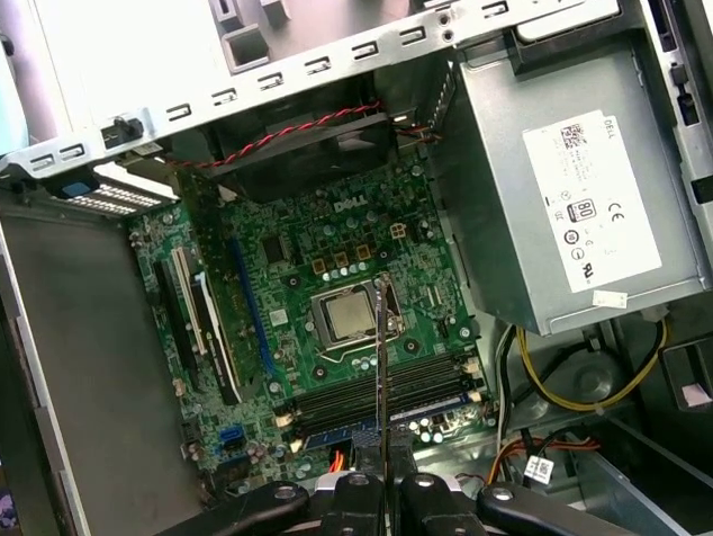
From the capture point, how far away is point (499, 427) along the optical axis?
1.094 ft

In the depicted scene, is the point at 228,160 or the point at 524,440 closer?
the point at 228,160

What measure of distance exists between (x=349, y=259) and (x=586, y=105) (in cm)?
19.6

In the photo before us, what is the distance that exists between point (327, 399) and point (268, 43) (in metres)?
0.290

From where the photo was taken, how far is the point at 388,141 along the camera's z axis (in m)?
0.265

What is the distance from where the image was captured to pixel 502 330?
353 millimetres

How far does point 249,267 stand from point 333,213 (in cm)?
8.0

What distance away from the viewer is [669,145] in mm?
201

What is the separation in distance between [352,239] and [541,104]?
17.9cm

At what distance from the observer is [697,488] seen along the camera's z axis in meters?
0.240

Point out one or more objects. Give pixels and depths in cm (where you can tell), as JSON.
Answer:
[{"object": "square processor socket", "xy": [344, 316], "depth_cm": 34.8}, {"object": "stick", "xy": [381, 358]}]

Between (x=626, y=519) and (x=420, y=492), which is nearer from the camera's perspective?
(x=420, y=492)

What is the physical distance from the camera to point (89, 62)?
0.380 m

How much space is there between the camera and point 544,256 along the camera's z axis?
0.678 ft

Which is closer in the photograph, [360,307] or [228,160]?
[228,160]

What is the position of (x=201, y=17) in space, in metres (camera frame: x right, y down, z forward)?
(-0.129, -0.208, 0.369)

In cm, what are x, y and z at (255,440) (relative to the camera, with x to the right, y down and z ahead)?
(-8.1, 13.8, 35.5)

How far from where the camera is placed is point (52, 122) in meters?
0.379
